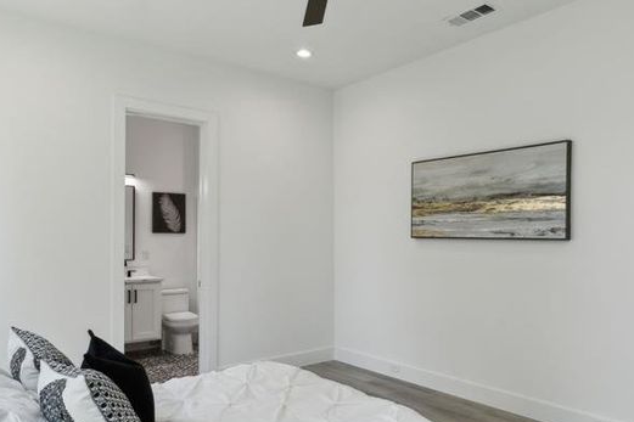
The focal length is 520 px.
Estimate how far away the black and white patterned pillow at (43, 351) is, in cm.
202.7
